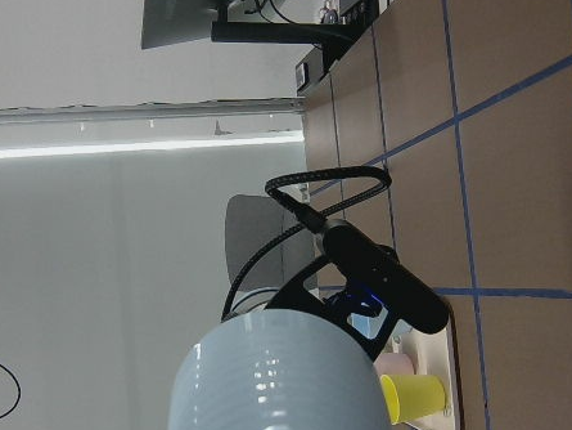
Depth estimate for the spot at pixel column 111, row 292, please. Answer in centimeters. 211 centimeters
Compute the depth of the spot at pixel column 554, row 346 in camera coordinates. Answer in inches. 27 inches
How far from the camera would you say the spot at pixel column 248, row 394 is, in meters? 0.16 meters
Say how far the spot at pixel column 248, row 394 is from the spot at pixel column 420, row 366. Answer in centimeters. 89 centimeters
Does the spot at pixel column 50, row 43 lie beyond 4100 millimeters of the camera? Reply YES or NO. NO
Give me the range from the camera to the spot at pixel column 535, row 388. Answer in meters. 0.72 meters
